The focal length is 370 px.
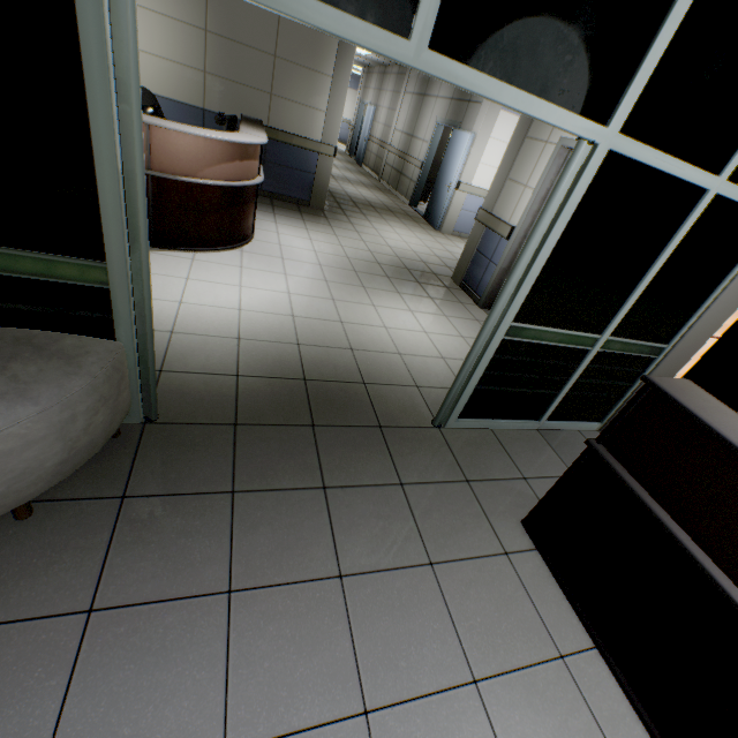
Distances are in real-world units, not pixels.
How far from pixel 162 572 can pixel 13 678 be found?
49 cm

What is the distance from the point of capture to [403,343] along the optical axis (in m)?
3.85

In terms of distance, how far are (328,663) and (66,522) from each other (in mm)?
1286

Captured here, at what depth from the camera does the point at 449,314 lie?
191 inches

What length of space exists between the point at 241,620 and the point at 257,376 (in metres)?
1.63

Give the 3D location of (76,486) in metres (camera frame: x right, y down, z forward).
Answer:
(-1.40, 0.56, 1.77)

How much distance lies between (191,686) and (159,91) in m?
7.50

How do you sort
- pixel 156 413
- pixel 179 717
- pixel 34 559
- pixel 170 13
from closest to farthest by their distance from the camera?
pixel 179 717, pixel 34 559, pixel 156 413, pixel 170 13

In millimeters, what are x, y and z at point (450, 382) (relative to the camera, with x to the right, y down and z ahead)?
(767, 125, 3482)

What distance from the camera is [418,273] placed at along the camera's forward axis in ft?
19.1

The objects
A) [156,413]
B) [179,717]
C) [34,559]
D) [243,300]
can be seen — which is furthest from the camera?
[243,300]

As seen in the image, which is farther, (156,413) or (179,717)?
(156,413)

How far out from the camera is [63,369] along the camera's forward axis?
152cm

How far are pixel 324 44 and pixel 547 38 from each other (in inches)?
235

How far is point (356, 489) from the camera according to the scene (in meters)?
2.21

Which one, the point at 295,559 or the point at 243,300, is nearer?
the point at 295,559

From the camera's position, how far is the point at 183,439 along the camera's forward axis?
215cm

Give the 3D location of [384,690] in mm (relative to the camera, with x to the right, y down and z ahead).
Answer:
(62, 1278, 1469)

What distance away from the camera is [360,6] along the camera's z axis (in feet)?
4.33

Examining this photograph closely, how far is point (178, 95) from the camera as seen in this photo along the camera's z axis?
5.83 metres

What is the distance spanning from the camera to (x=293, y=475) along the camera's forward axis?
7.09 feet

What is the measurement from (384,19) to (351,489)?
218 cm

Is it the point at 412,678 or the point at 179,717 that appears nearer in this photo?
the point at 179,717
